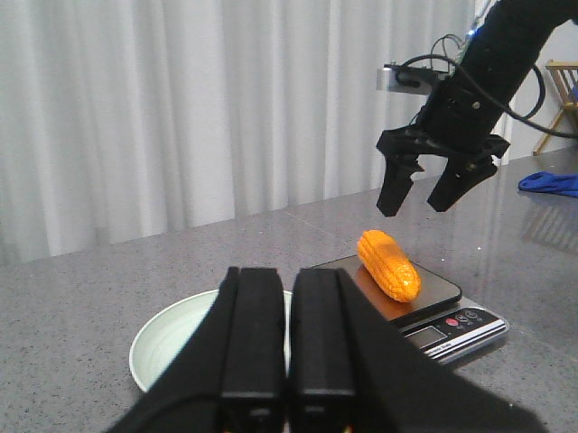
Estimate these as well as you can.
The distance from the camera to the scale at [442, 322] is 46.3 centimeters.
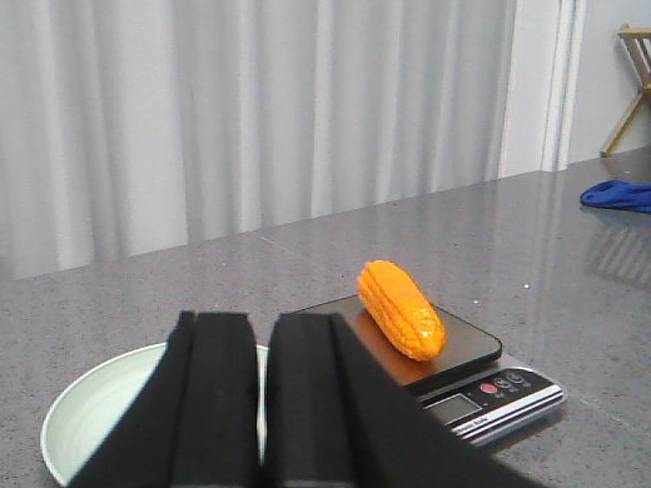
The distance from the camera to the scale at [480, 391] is 46.0 centimeters.
